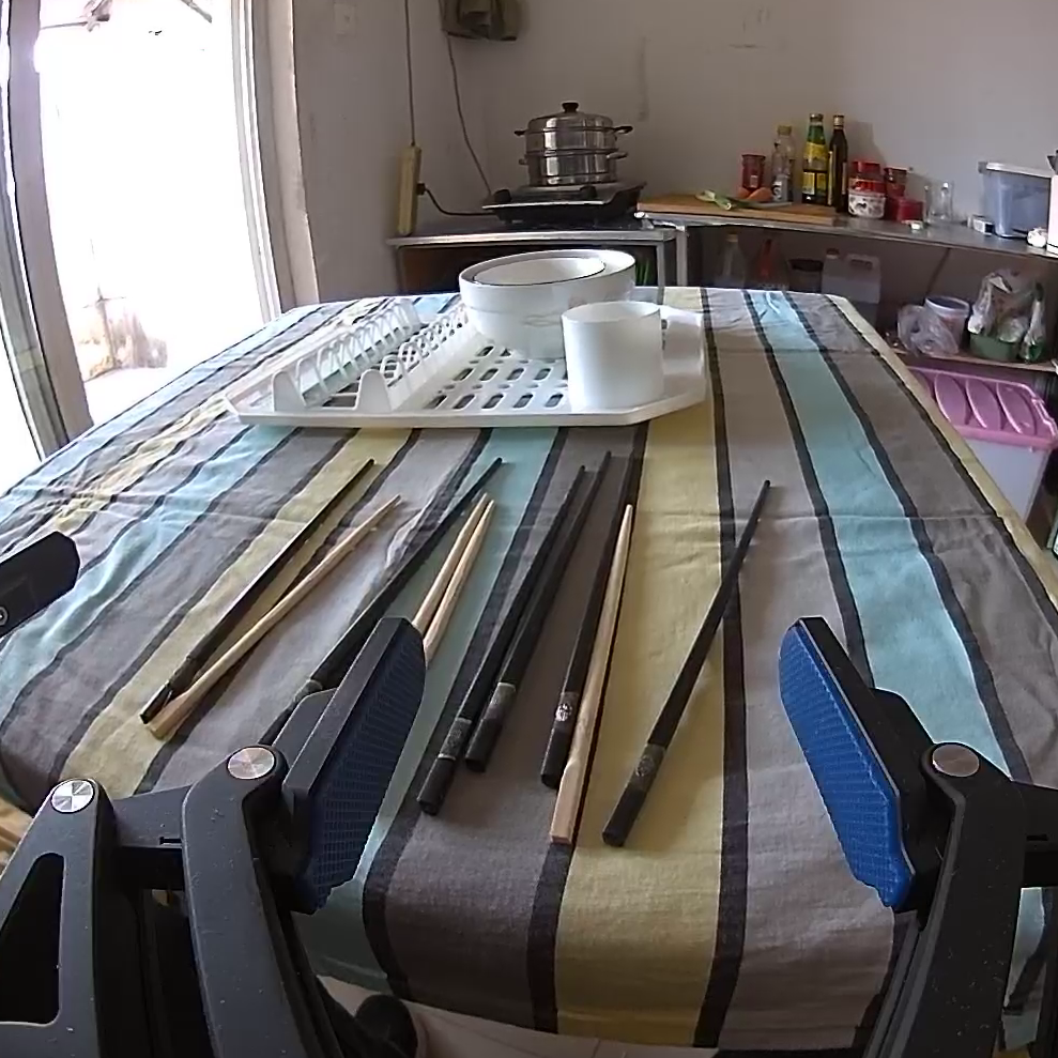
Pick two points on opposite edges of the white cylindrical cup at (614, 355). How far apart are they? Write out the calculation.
Actual size ≈ 6.4 cm
Endpoints: (566, 359), (661, 352)
Size in pixels = sqrt((661 - 566)^2 + (359 - 352)^2) = 95 px
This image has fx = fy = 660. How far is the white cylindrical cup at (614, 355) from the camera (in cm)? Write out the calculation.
Depth = focal length * actual size / size in pixels = 660 * 6.4 / 95 = 44.5 cm
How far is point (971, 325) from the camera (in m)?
1.496
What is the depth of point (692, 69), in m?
1.598
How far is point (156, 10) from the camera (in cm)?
192.5
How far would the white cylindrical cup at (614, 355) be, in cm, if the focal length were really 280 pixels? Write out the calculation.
Depth = focal length * actual size / size in pixels = 280 * 6.4 / 95 = 18.9 cm
